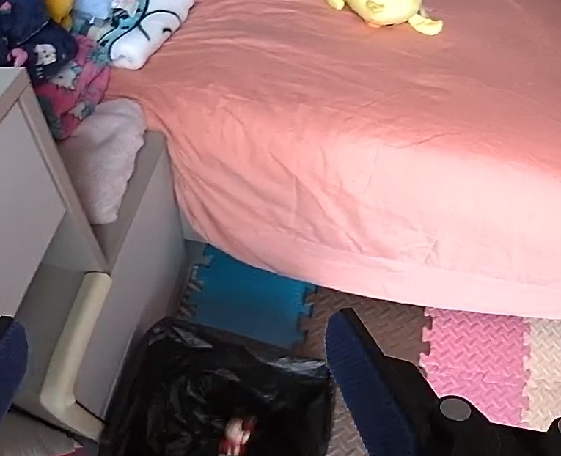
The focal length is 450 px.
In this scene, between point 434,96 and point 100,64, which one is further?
point 434,96

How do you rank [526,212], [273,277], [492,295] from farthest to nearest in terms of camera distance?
[273,277]
[492,295]
[526,212]

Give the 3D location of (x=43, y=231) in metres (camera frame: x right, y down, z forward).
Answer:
(-0.231, 0.005, 0.399)

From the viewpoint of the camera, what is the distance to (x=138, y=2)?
75.8cm

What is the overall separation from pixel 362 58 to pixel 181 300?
0.66 metres

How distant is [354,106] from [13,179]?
0.56 meters

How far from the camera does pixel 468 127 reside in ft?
2.41

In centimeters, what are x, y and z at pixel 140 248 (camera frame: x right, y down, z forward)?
(-21.9, 3.4, 68.4)

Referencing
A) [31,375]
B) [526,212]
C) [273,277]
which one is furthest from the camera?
[273,277]

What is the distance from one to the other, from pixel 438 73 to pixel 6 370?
887 millimetres

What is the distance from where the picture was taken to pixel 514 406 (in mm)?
899

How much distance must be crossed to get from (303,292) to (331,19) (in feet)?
2.02

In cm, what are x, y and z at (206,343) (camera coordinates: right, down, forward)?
(-11.9, 19.5, 73.6)

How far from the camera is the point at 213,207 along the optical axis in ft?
2.72

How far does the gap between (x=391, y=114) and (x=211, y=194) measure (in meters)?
0.35

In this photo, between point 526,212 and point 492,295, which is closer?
point 526,212

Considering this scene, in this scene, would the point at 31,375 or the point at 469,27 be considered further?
the point at 469,27

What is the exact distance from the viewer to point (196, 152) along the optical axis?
74.7cm

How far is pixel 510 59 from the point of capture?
0.88 metres

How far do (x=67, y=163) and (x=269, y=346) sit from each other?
0.43 m

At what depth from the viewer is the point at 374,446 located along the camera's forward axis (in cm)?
8.9

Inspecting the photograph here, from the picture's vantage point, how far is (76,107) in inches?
24.50

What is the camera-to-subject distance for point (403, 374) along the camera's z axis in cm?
9.5
